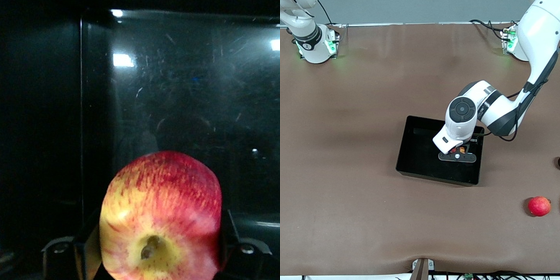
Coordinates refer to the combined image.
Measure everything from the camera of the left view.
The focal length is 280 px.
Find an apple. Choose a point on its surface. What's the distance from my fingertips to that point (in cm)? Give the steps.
Where the fingertips would meet: at (161, 231), depth ≈ 16.4 cm
Apple: at (161, 224), depth ≈ 12.5 cm
Forward = object depth − fingertip depth = 12.5 − 16.4 = -3.9 cm
Right of the fingertips ≈ 0.2 cm
Down from the fingertips ≈ -1.8 cm
Distance = √(forward² + right² + down²) = √((-3.9)² + 0.2² + (-1.8)²) = 4.3 cm
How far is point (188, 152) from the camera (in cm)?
23.9
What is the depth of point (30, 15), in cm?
16.7
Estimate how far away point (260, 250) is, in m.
0.11
